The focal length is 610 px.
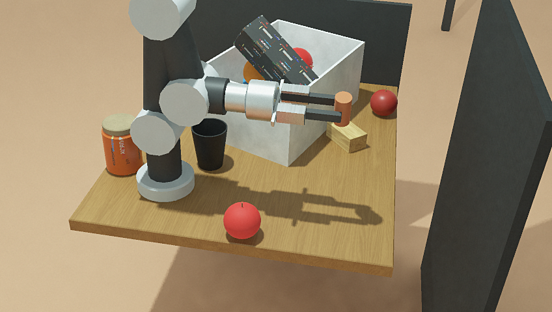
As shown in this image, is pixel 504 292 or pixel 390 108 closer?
pixel 390 108

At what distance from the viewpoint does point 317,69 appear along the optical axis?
167.7cm

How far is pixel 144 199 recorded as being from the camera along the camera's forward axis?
1278mm

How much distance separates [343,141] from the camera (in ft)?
4.759

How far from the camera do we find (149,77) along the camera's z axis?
113.7cm

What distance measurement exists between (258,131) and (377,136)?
12.47 inches

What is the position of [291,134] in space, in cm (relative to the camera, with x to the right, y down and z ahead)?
(3.4, -4.8, 135.0)

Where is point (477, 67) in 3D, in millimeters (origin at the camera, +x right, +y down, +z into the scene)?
(501, -221, 1523)

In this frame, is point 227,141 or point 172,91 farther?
point 227,141

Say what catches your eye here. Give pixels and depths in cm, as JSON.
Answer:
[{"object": "cup", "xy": [211, 144], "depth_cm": 131.9}, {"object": "box", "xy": [273, 54], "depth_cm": 136.4}, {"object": "cylinder", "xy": [343, 107], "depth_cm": 111.3}, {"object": "block", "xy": [347, 136], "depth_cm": 143.3}]

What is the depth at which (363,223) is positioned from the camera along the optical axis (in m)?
1.238

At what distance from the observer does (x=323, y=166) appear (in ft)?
4.586

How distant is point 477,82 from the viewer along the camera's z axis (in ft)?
4.911

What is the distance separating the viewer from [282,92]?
115.6cm

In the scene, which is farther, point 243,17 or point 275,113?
point 243,17

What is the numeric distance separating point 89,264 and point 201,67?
1171 millimetres

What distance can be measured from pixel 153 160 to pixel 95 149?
1.490 m

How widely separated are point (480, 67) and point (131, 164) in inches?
33.69
